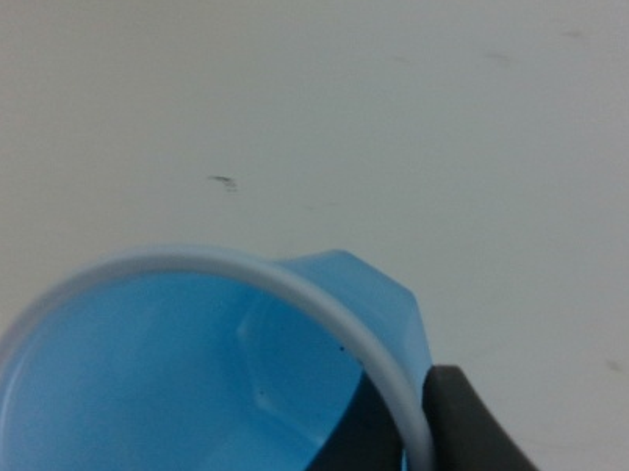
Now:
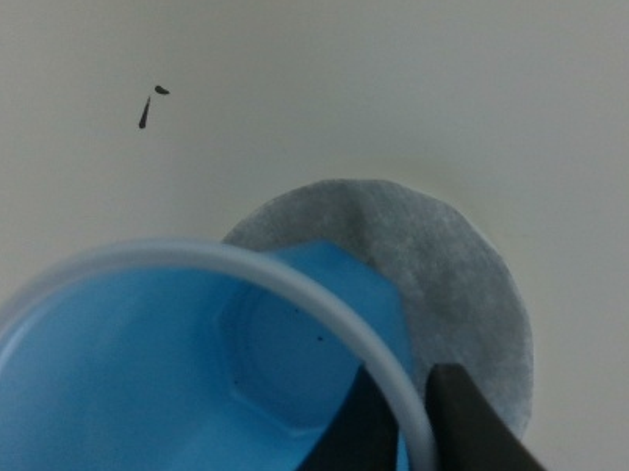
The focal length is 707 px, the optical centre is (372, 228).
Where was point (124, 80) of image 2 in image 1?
out of view
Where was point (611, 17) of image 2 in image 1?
out of view
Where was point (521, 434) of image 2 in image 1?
on the gripper
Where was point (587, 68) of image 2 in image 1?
out of view
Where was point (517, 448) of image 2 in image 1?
on the gripper
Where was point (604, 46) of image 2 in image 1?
out of view
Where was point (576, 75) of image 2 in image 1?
out of view
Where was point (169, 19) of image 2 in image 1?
out of view
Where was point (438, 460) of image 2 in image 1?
on the gripper
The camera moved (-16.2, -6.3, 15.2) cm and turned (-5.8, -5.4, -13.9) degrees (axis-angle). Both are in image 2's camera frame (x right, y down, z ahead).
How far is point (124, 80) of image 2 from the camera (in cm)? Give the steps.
Same point in image 1: out of view, so can't triangulate
Estimated depth ≈ 17.6 cm
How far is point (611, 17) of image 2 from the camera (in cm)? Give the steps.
Same point in image 1: out of view, so can't triangulate
Estimated depth ≈ 15.0 cm
